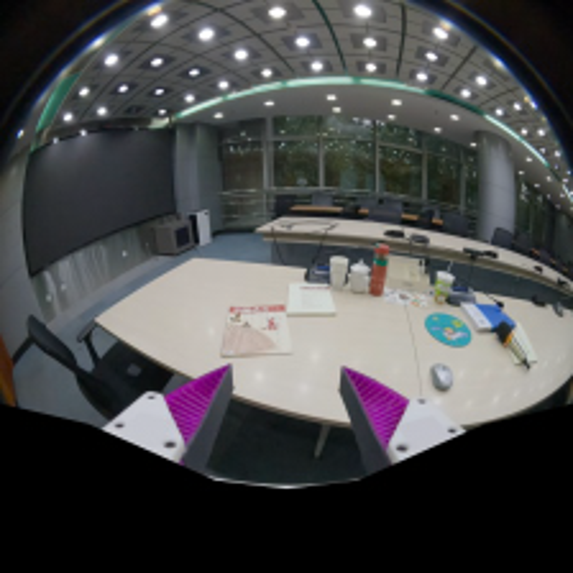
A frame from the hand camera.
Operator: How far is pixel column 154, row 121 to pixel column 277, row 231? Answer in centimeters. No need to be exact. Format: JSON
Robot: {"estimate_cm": 411}
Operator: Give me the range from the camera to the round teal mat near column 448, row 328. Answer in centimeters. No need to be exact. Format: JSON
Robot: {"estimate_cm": 68}
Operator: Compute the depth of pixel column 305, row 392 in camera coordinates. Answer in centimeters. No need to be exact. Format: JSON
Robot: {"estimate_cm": 51}
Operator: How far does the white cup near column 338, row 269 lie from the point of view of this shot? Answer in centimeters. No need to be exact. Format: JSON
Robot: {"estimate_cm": 95}
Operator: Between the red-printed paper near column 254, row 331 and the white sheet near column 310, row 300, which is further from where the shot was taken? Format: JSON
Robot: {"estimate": "white sheet"}
